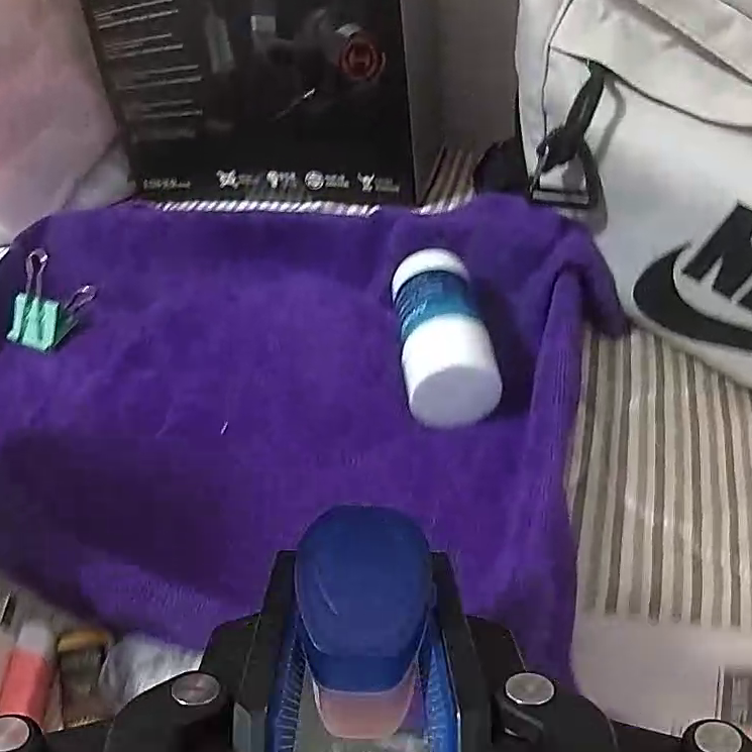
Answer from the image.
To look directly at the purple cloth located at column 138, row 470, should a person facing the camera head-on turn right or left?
Right
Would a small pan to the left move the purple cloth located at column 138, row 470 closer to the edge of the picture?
No
